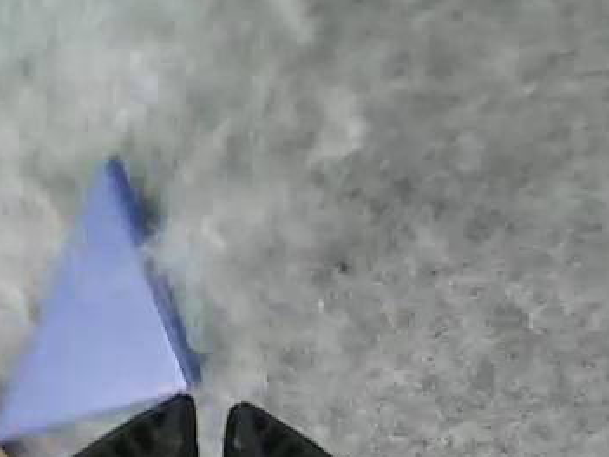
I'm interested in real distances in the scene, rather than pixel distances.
How far do you reckon pixel column 143, row 324 is from pixel column 415, row 11?
about 3.2 in
Say the depth of pixel column 415, row 11.
about 6.1 in
What's the camera's distance to pixel column 33, row 25?
about 6.2 in
What distance separates pixel column 132, row 54 from pixel column 33, row 25?
about 0.8 in
